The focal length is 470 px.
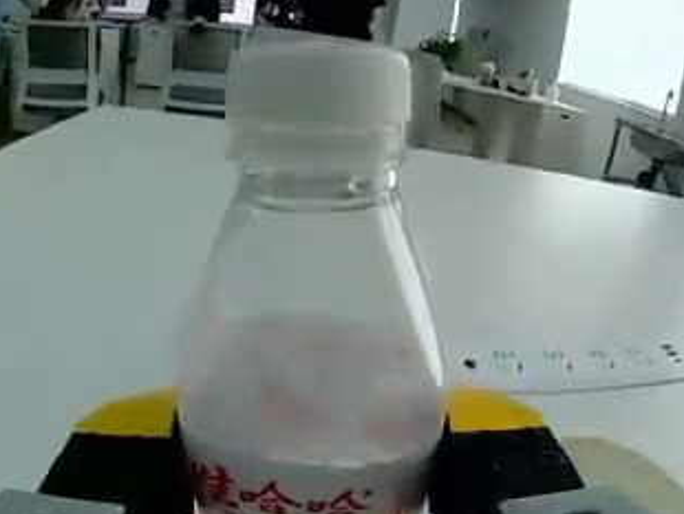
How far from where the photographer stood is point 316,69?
0.210ft

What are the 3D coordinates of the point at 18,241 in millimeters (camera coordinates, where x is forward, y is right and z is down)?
(309, -258, -3)

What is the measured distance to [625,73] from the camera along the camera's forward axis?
2.854 metres

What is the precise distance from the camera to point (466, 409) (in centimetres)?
9.6

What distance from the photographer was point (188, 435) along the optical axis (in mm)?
80

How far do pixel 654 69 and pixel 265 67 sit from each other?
11.609ft

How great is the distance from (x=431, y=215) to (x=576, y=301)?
20.0cm

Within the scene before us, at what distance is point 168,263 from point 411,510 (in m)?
0.293

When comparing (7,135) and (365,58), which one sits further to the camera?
(7,135)

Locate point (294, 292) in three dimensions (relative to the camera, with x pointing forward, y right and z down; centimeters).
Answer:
(7.1, -0.7, 0.5)

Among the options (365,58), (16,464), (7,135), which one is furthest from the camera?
(7,135)

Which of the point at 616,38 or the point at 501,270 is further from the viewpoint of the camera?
the point at 616,38

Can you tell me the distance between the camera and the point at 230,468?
75mm

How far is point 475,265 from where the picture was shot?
0.424 meters

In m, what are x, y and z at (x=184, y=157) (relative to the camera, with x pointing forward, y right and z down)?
(0.567, -0.204, -0.125)

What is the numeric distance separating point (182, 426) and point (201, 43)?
2.547 meters

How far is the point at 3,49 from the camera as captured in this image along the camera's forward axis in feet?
7.694

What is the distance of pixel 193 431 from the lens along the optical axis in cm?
7.9

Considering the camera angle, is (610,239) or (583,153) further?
(583,153)

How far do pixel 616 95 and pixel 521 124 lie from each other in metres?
0.860

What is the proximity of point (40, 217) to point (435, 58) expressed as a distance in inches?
34.73

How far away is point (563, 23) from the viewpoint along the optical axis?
3.608 m

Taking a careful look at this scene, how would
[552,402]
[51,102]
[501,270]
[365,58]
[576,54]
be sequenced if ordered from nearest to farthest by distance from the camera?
1. [365,58]
2. [552,402]
3. [501,270]
4. [51,102]
5. [576,54]
